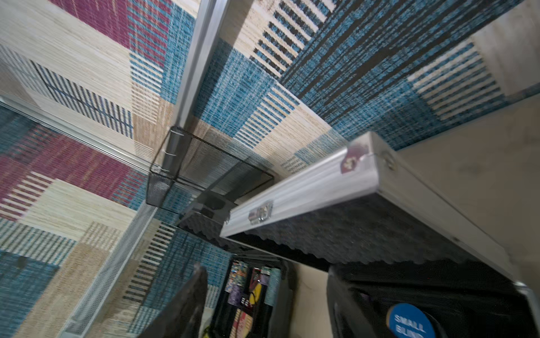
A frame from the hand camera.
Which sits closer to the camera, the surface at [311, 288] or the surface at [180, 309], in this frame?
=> That would be the surface at [180, 309].
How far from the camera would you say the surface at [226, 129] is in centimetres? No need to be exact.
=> The camera is 49 cm from the surface at [226, 129].
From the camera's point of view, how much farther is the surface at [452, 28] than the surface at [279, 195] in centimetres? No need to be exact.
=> 7 cm behind.
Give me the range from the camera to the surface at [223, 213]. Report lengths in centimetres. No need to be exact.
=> 38 cm, roughly.
